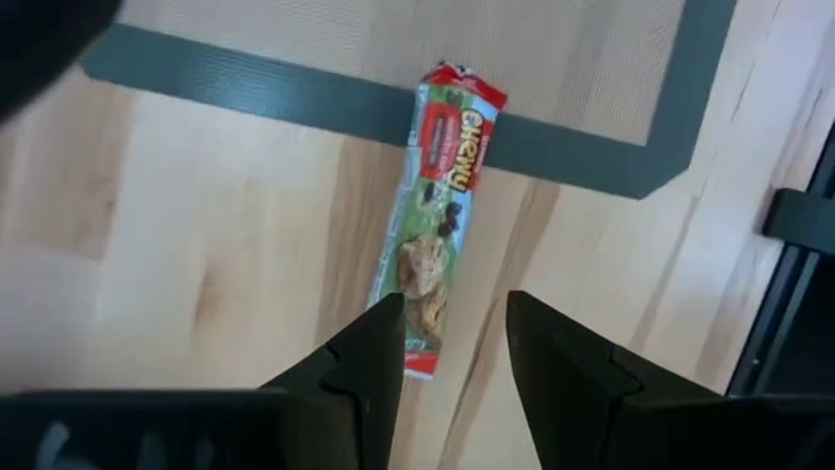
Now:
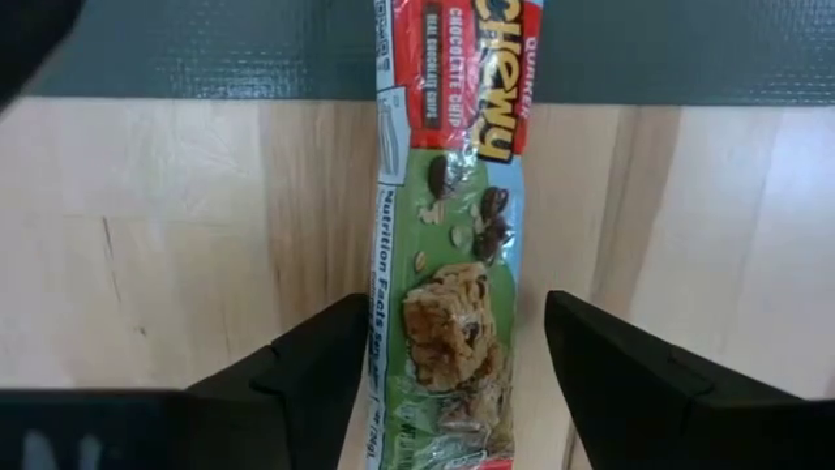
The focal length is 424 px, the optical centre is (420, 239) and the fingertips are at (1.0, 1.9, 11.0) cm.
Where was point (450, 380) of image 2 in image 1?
[415, 294]
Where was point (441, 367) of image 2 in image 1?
[411, 286]
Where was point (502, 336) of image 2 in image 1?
[445, 280]
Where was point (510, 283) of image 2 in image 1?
[454, 252]
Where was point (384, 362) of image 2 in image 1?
[383, 278]
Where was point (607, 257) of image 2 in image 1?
[512, 251]
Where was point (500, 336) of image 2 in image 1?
[444, 279]
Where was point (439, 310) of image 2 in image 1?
[416, 255]
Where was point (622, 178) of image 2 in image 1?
[525, 212]
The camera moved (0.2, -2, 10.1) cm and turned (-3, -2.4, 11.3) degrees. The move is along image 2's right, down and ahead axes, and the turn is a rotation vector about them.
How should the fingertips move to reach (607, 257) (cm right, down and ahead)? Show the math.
Match in image 1: (512, 251)
Lens distortion: small
Corrected for the turn = (512, 251) rotated by (3, 2.4, -11.3) degrees = (529, 209)
Disparity in x = 529 - 607 = -78 px
Pixels from centre = 529 - 420 = 109 px
Depth = (focal length * move right - pixels from centre * move ahead) / disparity = (424 * 0.2 - 109 * 10.1) / (-78) = (84.8 - 1100.9) / (-78) = -1016.1 / (-78) = 13.0 cm
Right of the camera = (x - centre x) * depth / focal length = (607 - 420) * 13.0 / 424 = 5.7 cm
Down from the camera = (y - centre y) * depth / focal length = (257 - 239) * 13.0 / 424 = 0.6 cm
Offset = (right, down, depth) - fingertips = (5.7, 0.6, 13.0) - (1.0, 1.9, 11.0) = (4.7, -1.3, 2.0) cm
Between the fingers? no
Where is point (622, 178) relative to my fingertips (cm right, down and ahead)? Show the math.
Match in image 1: (525, 212)
Lens distortion: small
Corrected for the turn = (525, 212) rotated by (3, 2.4, -11.3) degrees = (535, 167)
Disparity in x = 535 - 622 = -87 px
Pixels from centre = 535 - 420 = 115 px
Depth = (focal length * move right - pixels from centre * move ahead) / disparity = (424 * 0.2 - 115 * 10.1) / (-87) = (84.8 - 1161.5) / (-87) = -1076.7 / (-87) = 12.4 cm
Right of the camera = (x - centre x) * depth / focal length = (622 - 420) * 12.4 / 424 = 5.9 cm
Down from the camera = (y - centre y) * depth / focal length = (178 - 239) * 12.4 / 424 = -1.8 cm
Offset = (right, down, depth) - fingertips = (5.9, -1.8, 12.4) - (1.0, 1.9, 11.0) = (4.9, -3.7, 1.4) cm
Between the fingers? no
